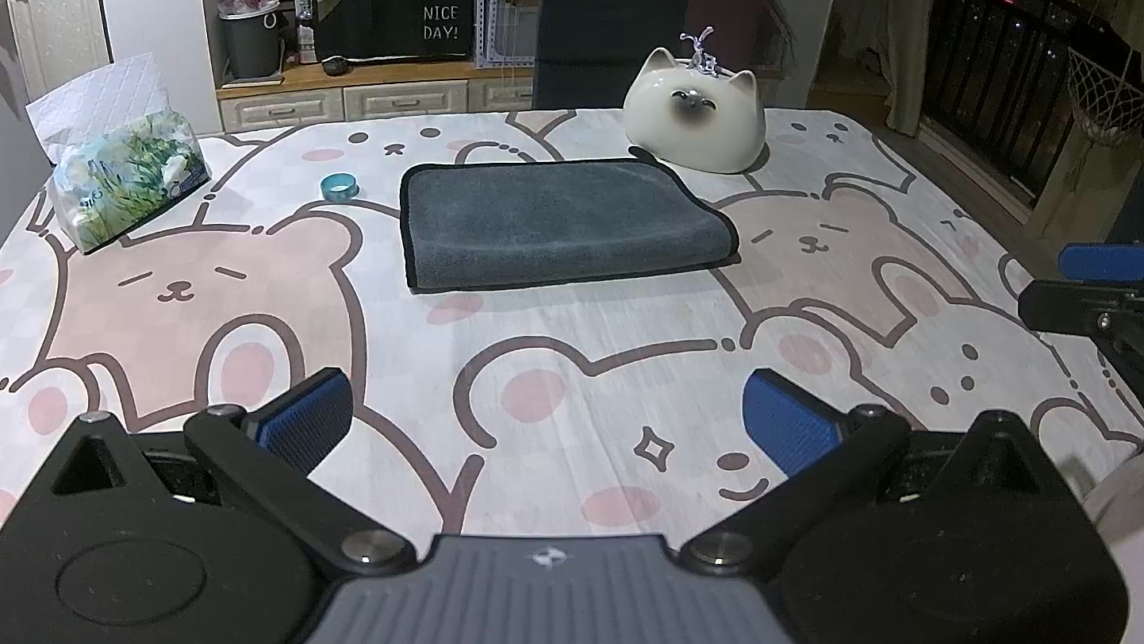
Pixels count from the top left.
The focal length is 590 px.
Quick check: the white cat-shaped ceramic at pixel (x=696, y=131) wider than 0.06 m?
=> Yep.
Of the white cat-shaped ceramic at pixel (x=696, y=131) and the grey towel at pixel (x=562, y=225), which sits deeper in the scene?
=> Probably the white cat-shaped ceramic.
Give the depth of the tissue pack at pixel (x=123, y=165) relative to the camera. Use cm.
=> Roughly 49.8 cm from the viewpoint.
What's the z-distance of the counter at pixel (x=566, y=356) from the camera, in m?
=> Roughly 0.439 m.
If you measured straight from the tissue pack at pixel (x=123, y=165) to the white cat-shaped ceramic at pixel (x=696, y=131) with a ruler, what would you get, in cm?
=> roughly 63.3 cm
